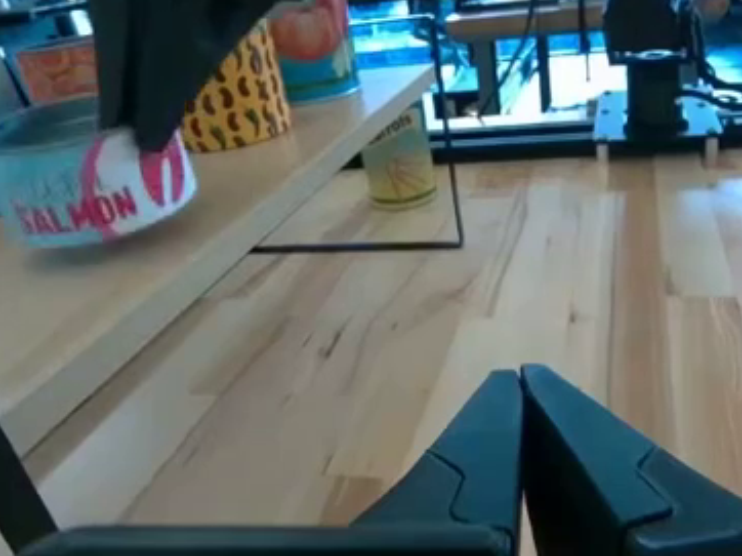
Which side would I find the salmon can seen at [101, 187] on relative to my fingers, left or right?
Left.
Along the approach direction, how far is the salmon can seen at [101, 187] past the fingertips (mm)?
102mm.
